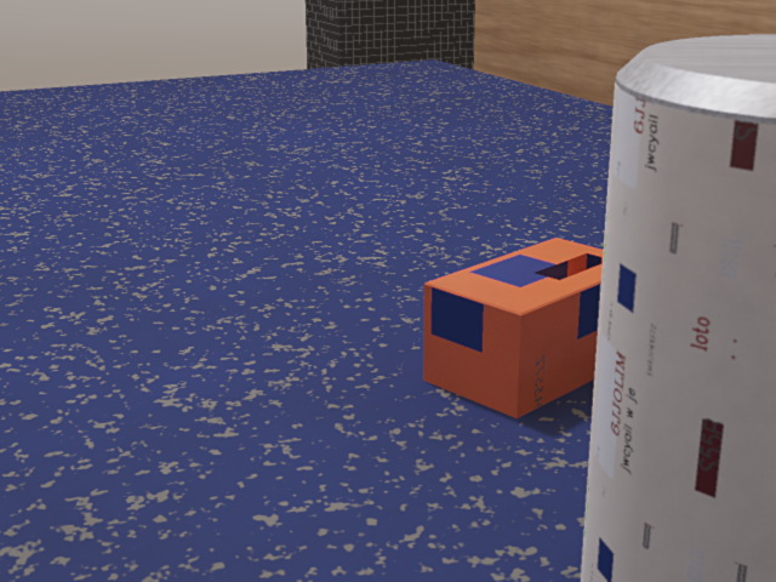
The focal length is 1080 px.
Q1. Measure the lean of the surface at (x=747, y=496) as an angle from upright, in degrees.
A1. 0

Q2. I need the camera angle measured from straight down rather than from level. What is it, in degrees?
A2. 70

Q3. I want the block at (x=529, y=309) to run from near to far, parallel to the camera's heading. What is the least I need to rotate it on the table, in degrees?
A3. 45

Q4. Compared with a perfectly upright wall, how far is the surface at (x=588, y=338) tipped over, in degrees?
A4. 0

